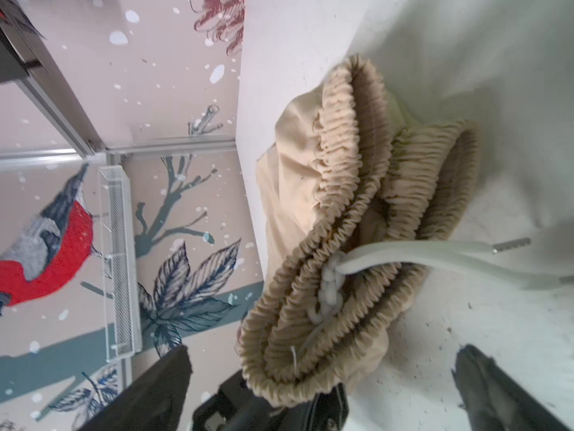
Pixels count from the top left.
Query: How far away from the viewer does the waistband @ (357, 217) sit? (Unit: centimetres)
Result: approx. 11.1 centimetres
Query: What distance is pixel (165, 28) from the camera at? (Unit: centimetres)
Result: approx. 58.7 centimetres
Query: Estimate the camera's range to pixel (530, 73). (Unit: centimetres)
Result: approx. 9.2 centimetres
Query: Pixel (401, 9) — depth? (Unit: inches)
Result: approx. 5.9 inches
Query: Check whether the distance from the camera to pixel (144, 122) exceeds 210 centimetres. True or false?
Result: false
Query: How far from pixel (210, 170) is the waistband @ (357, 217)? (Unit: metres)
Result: approx. 0.893 metres
